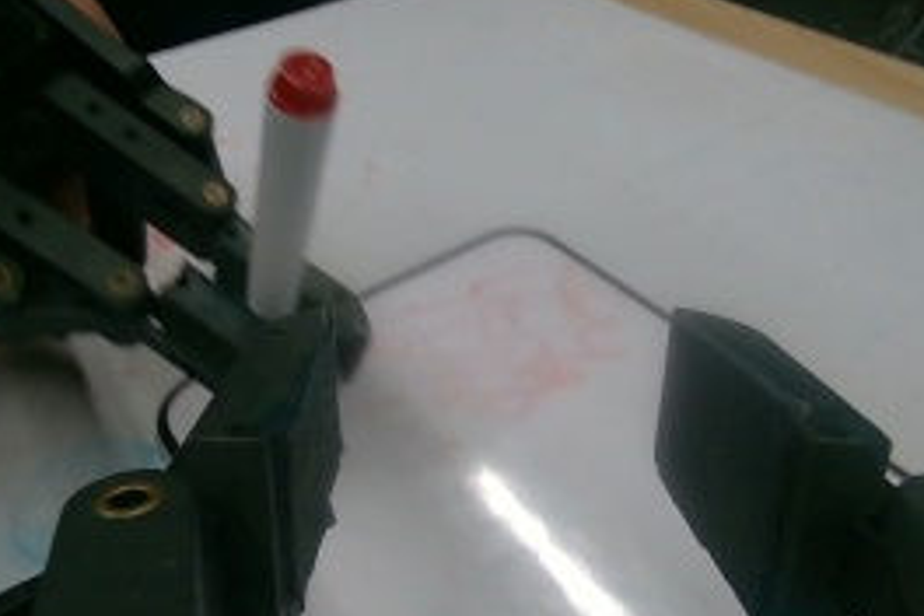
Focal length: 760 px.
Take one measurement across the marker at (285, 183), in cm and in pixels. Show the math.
Real size ≈ 1.2 cm
Endpoints: (255, 178), (317, 189)
Size in the image = √((317 − 255)² + (189 − 178)²) = 63 px
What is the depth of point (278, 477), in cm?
7.3
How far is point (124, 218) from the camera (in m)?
0.188
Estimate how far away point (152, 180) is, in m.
0.168
